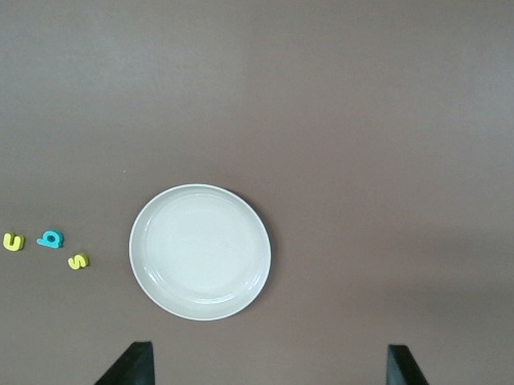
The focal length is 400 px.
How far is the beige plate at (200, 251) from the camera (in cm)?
56.3
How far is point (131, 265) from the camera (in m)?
0.556
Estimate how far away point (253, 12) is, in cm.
51.4
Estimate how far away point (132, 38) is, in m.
0.522
